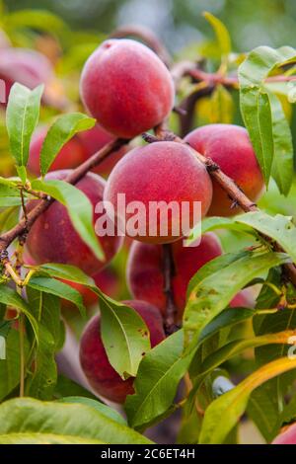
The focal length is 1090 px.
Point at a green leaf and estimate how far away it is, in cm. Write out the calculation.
Position in the image: (112, 324)
Edge pixels: (66, 265), (140, 360)
Apparent span = √((140 - 66)² + (360 - 265)²) = 120 px
Actual span ≈ 7.8 cm
Depth = focal length · actual span / apparent span = 1090 · 7.8 / 120 = 70.8 cm
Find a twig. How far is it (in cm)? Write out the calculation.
Position in the image: (169, 288)
Edge pixels: (168, 243), (170, 334)
Apparent span = √((170 - 168)² + (334 - 243)²) = 91 px
Actual span ≈ 6.6 cm
Depth = focal length · actual span / apparent span = 1090 · 6.6 / 91 = 79.1 cm
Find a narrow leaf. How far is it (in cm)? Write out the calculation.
Position in the image: (22, 119)
Edge pixels: (18, 164), (26, 87)
Apparent span = √((26 - 18)² + (164 - 87)²) = 77 px
Actual span ≈ 5.0 cm
Depth = focal length · actual span / apparent span = 1090 · 5.0 / 77 = 70.8 cm
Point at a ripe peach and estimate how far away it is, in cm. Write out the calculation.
Position in the image: (159, 192)
Edge pixels: (118, 220), (200, 163)
Apparent span = √((200 - 118)² + (220 - 163)²) = 100 px
Actual span ≈ 6.4 cm
Depth = focal length · actual span / apparent span = 1090 · 6.4 / 100 = 69.8 cm
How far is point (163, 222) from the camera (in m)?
0.70
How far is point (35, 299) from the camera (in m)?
0.71
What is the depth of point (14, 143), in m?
0.69
